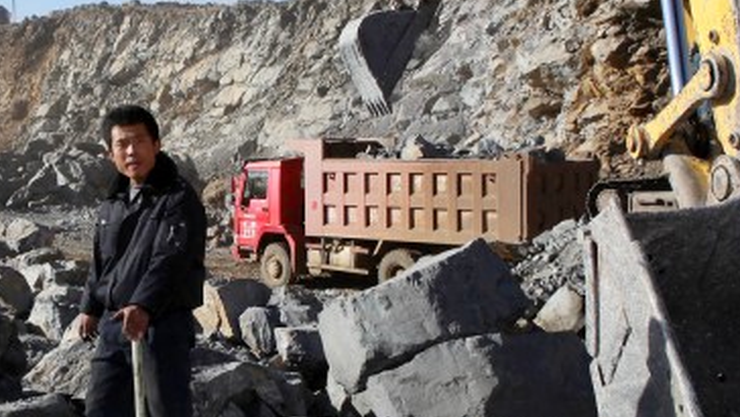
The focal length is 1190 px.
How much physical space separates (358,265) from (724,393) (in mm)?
9410

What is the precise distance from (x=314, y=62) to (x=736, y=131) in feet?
92.1

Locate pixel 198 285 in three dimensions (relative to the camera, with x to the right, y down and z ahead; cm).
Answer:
(-68, 31, 465)

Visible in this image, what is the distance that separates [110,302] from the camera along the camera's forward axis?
4720mm

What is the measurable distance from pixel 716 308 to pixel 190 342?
2062mm

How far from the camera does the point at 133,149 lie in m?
4.57

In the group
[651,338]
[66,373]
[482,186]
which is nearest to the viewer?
[651,338]

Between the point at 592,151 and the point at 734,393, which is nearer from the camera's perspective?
the point at 734,393

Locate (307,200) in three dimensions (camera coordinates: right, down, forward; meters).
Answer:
(-0.77, -0.10, 14.59)

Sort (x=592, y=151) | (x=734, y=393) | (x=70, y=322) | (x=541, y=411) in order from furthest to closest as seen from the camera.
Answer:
(x=592, y=151) → (x=70, y=322) → (x=541, y=411) → (x=734, y=393)

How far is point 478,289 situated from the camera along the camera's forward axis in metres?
7.14

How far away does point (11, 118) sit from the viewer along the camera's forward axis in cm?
4282

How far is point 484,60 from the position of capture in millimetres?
26167

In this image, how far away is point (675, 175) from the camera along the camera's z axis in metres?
5.23

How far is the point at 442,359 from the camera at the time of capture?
21.9ft

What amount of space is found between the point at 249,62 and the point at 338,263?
2139cm

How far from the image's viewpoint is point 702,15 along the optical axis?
4944mm

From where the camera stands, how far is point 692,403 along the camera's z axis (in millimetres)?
3763

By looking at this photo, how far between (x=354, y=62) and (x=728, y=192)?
8.82 metres

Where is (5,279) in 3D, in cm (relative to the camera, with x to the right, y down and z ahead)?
(-388, 76, 1236)

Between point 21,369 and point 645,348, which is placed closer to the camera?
point 645,348

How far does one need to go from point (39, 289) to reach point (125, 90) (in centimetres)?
2697

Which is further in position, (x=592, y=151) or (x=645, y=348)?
(x=592, y=151)
